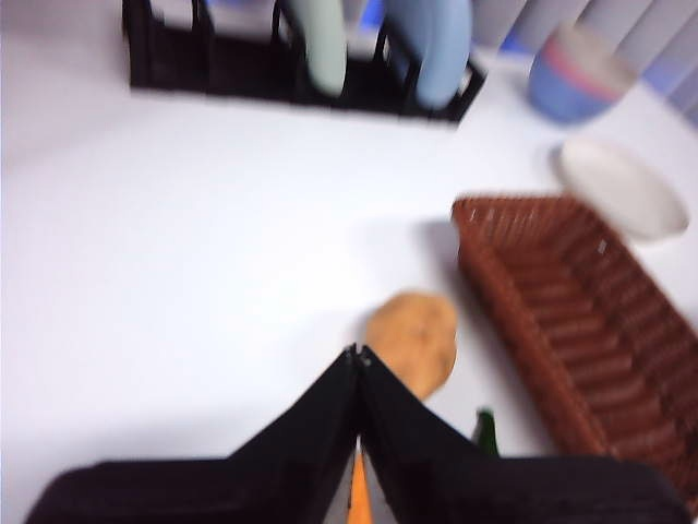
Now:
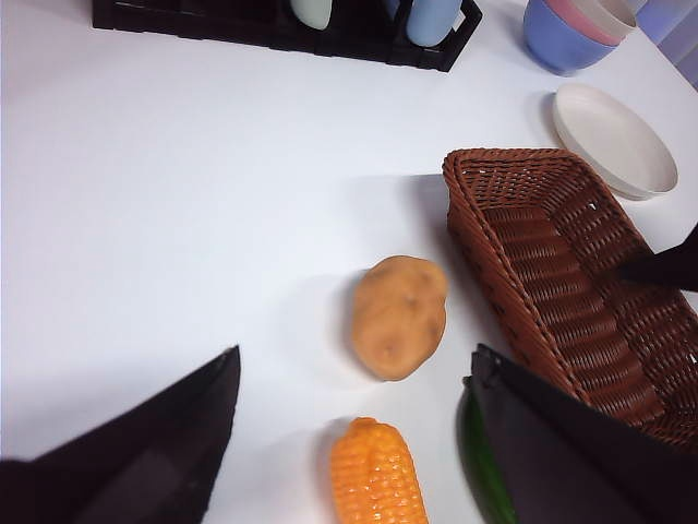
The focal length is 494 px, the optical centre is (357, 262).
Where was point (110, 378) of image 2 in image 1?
[137, 405]
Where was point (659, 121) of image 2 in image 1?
[669, 168]
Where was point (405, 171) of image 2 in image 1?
[417, 216]
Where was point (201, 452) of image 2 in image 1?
on the gripper
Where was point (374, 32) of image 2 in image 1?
[387, 92]
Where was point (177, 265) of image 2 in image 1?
[201, 302]
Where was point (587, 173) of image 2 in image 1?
[594, 217]
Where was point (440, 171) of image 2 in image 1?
[448, 215]
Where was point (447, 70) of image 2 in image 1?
[457, 124]
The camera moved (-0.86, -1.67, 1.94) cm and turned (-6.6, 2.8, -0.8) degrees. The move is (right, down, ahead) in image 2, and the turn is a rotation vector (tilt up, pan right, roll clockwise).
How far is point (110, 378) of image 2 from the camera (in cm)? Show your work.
Match in image 1: (137, 405)
Lens distortion: small
Without the rotation = (137, 405) rotated by (6.6, -2.8, 0.8) degrees = (112, 344)
Parallax in y = 344 − 378 = -34 px
Pixels from centre = 344 − 262 = 82 px
Depth = (focal length × move down − pixels from centre × move ahead) ÷ parallax = (494 × (-1.67) − 82 × 1.94) ÷ (-34) = (-824.98 − 159.08) ÷ (-34) = -984.06 ÷ (-34) = 28.9 cm
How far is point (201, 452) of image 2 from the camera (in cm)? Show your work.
Match in image 1: it moves with the camera, so can't triangulate
Estimated depth ≈ 10.4 cm
